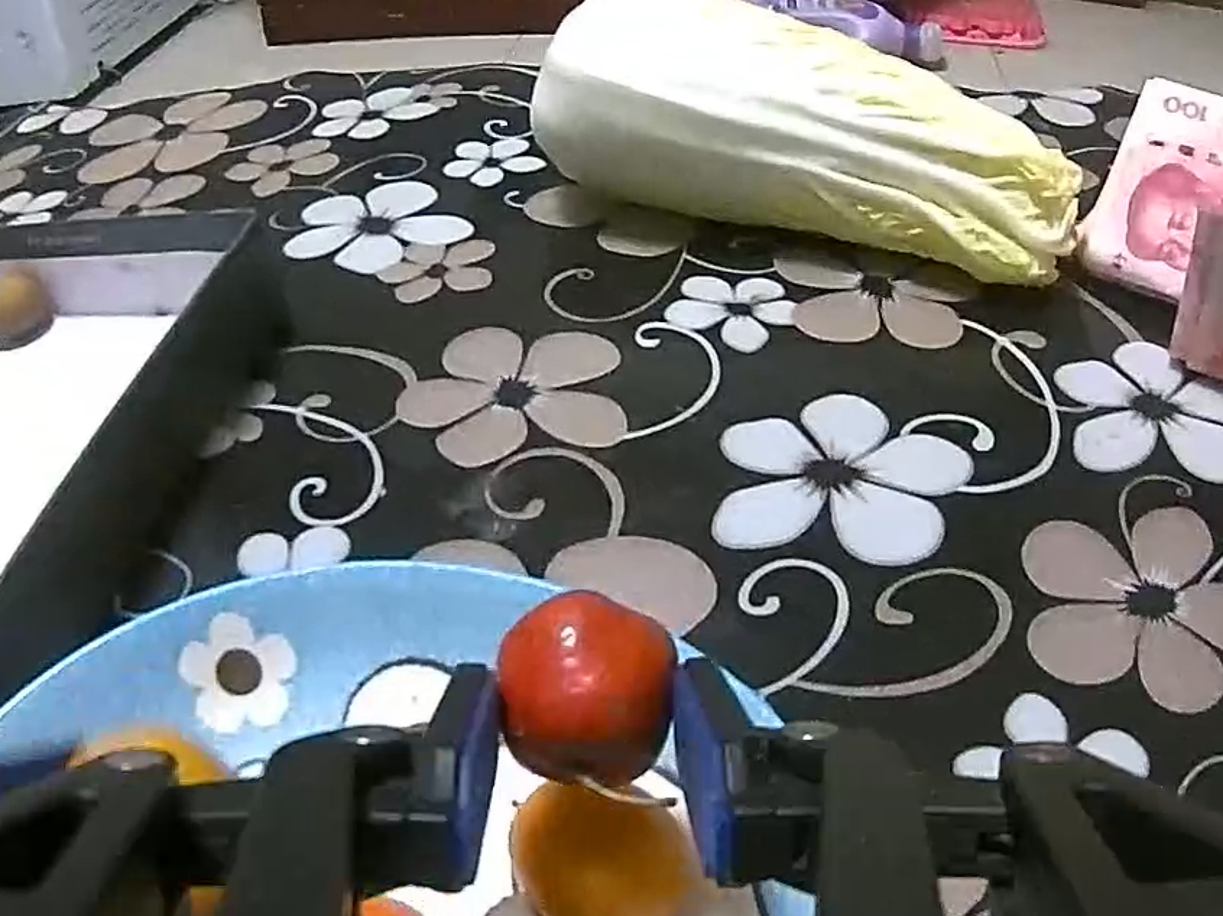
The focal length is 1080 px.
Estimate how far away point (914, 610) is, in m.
0.259
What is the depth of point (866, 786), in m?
0.084
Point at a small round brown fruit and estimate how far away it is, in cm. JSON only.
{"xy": [19, 309], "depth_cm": 37.6}
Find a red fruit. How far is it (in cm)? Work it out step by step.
Location: (580, 662)
Edges: (571, 779), (596, 593)
Span in pixels = √((596 - 571)² + (779 - 593)²) = 188 px
True span ≈ 2.5 cm
Distance = focal length · true span / span in pixels = 1080 · 2.5 / 188 = 14.4 cm
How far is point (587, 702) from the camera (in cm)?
12.9
